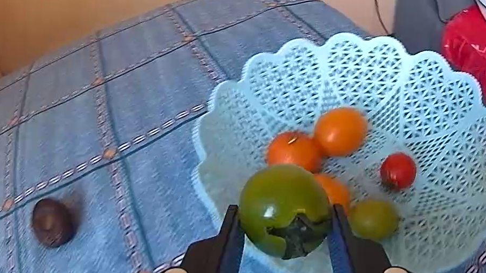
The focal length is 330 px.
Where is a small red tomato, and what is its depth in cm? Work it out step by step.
Position in the image: (398, 170)
Edges: (398, 151), (398, 190)
Apparent span = 190 - 151 = 39 px
Physical span ≈ 2.8 cm
Depth = focal length × physical span / apparent span = 330 × 2.8 / 39 = 23.7 cm
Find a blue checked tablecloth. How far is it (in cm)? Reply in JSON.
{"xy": [75, 108], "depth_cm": 31.9}
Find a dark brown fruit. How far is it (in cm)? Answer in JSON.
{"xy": [53, 221], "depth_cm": 20.3}
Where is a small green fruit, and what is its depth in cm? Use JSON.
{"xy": [374, 218], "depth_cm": 19.2}
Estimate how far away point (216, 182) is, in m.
0.197
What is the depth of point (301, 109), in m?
0.285
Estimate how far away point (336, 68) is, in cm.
28.8
